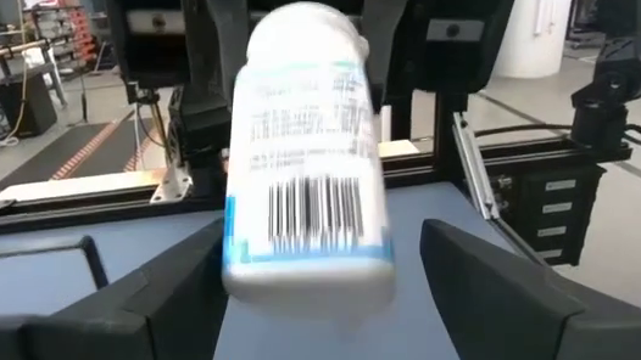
<question>For my lab report, what is the width of the small white-capped bottle located at column 307, row 259?</question>
<answer>3.6 cm.</answer>
<question>What distance is the small white-capped bottle located at column 307, row 259 from the camera at?</question>
<answer>8.0 cm.</answer>
